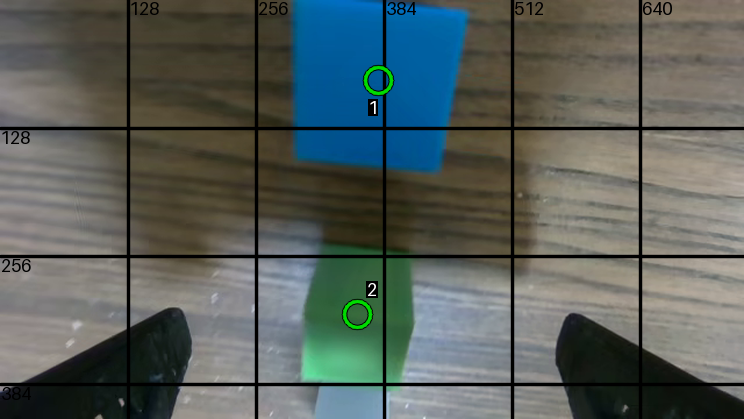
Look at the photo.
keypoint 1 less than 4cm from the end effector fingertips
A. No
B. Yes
A

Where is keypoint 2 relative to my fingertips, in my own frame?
Left: 0.3cm; up: 1.2cm; back: 0.7cm.

